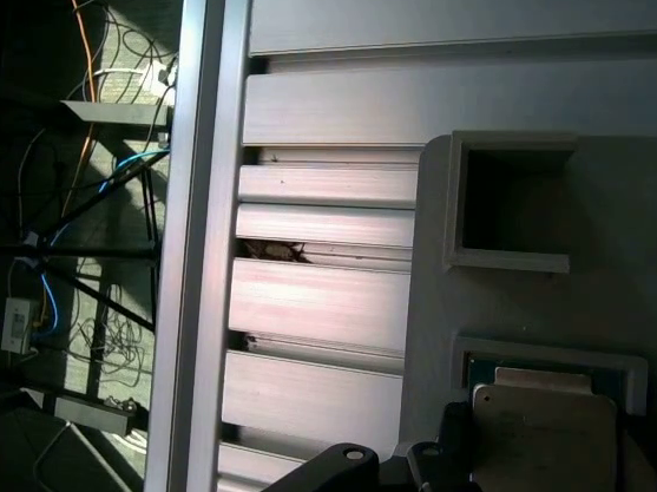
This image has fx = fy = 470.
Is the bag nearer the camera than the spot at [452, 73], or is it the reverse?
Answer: I'd need a view that shows the bag, and this one doesn't.
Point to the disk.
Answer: I don't see any disk in this image.
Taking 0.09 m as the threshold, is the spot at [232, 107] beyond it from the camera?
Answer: Yes.
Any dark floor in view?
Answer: Yes.
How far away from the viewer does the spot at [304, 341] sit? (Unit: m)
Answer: 0.204 m.
